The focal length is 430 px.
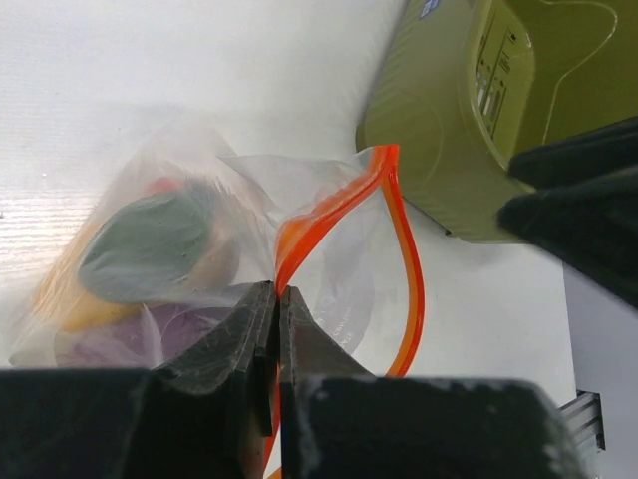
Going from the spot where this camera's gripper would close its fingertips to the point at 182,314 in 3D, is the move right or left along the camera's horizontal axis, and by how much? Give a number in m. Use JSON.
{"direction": "left", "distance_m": 0.097}

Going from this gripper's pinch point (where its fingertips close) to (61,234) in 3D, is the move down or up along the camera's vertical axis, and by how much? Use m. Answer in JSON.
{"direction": "up", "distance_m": 0.023}

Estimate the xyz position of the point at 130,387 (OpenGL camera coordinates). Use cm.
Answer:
(-1.5, -1.2, -3.3)

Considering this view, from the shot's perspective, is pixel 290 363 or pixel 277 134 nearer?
pixel 290 363

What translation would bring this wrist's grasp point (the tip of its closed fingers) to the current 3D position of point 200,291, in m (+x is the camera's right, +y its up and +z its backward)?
(-0.088, -0.027, -0.216)

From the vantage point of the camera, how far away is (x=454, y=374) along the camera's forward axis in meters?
0.559

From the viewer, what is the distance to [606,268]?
0.537 feet

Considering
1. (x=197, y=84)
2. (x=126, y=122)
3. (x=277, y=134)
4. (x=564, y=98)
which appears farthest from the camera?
(x=564, y=98)

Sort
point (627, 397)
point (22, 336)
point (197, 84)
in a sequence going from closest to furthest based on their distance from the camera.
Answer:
1. point (22, 336)
2. point (197, 84)
3. point (627, 397)

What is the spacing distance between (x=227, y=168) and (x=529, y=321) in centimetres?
51.4

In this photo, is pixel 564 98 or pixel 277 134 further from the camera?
pixel 564 98

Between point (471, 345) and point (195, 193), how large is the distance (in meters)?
0.412

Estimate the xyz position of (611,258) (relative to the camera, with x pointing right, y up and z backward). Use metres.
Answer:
(0.106, -0.007, -0.162)

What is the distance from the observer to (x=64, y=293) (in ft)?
1.040

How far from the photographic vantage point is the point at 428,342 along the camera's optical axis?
0.536 metres

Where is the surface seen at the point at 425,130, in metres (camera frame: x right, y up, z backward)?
(0.095, 0.099, -0.399)

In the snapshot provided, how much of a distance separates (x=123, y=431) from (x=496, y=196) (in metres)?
0.409

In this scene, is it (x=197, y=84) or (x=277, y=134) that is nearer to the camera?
(x=197, y=84)

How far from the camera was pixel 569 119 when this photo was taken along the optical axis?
23.01 inches

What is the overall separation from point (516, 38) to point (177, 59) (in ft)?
1.656

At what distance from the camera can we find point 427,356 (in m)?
0.535

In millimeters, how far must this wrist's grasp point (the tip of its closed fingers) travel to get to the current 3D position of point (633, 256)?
126

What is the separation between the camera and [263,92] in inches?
16.83

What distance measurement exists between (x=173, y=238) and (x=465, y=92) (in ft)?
0.864

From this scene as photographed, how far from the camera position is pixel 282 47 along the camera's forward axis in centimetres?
44.3

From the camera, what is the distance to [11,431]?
0.097 feet

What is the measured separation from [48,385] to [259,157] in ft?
1.308
